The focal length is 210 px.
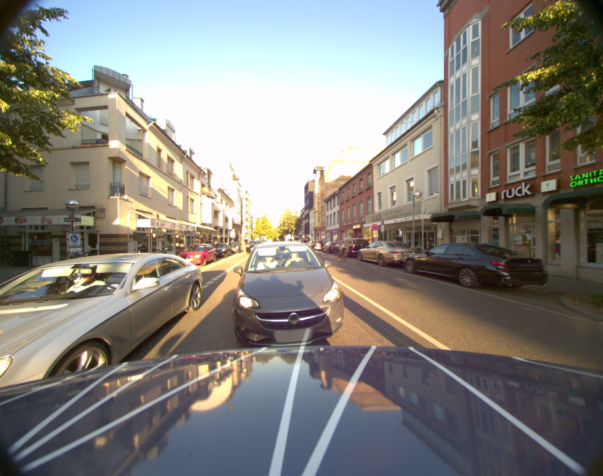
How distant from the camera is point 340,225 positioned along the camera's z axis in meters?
34.5

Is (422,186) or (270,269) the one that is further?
(422,186)

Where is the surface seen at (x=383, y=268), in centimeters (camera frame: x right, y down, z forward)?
(452, 157, 1193)

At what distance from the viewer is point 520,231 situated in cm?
1060

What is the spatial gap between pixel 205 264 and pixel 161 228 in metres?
4.51

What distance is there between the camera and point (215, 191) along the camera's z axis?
33922 mm

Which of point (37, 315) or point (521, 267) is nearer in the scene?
point (37, 315)

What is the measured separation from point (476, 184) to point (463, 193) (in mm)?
776

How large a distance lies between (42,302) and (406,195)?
1927cm

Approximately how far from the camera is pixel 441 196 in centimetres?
1342

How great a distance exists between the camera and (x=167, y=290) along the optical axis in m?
3.66

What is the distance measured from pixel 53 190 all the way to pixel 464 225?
81.7 feet

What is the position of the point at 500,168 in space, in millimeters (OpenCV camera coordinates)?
(9290, -3355, 9923)

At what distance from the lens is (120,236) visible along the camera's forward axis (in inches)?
506

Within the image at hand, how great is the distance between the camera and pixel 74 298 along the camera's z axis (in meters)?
3.34

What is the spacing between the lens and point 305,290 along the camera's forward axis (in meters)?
3.18

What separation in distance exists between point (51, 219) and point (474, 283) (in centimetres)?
1996

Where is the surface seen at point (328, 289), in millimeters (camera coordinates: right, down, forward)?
(397, 770, 3299)

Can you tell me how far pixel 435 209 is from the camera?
14095 millimetres

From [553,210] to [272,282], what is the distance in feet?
32.5

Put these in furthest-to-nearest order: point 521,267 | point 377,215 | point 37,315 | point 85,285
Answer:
point 377,215 > point 521,267 > point 85,285 > point 37,315

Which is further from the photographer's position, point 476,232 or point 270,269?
point 476,232

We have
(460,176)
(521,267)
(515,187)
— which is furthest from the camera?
(460,176)
